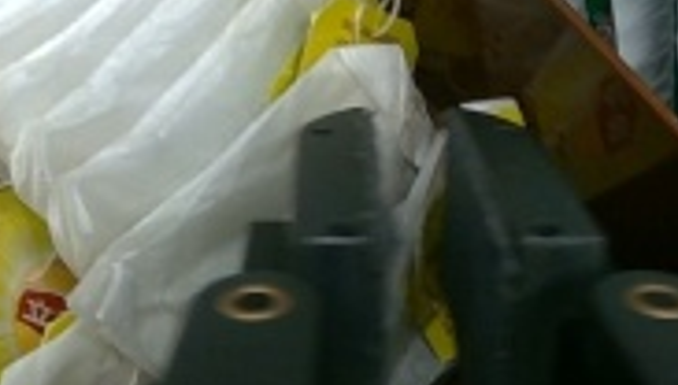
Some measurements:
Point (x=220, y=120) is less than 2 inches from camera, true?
no
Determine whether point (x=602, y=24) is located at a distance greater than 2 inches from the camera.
yes
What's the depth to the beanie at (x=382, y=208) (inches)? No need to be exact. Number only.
not in the image
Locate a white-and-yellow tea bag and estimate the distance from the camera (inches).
(x=253, y=201), 4 inches
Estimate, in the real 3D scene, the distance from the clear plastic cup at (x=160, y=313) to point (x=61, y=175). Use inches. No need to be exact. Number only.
clear plastic cup not found
